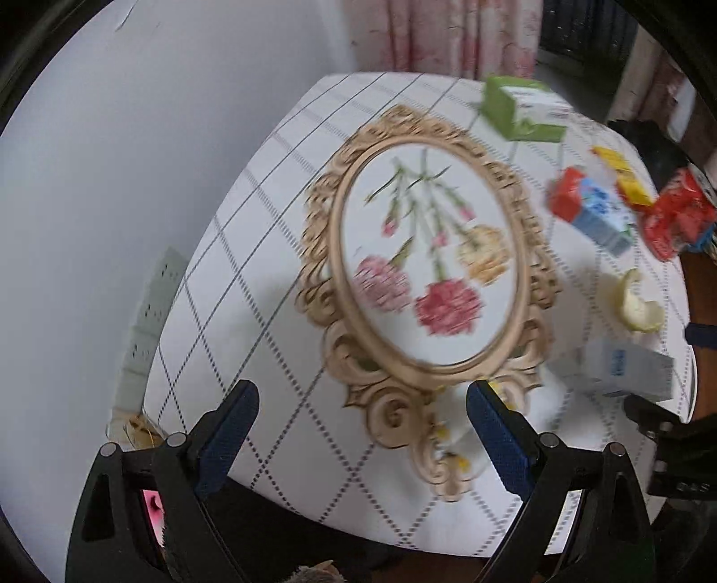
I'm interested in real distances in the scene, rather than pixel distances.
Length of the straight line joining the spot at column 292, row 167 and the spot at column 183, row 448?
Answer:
268 millimetres
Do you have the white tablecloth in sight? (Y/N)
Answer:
Y
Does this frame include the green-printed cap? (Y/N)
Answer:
N
